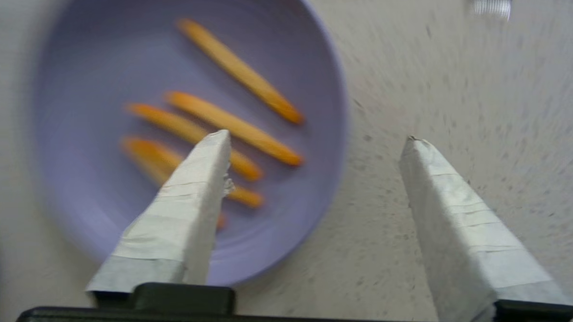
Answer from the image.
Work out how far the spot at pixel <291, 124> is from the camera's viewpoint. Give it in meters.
0.194

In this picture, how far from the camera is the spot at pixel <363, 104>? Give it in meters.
0.182

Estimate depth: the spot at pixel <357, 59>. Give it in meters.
0.180

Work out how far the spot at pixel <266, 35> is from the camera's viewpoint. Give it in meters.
0.189

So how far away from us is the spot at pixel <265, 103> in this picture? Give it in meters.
0.197

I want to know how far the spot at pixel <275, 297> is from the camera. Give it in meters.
0.203

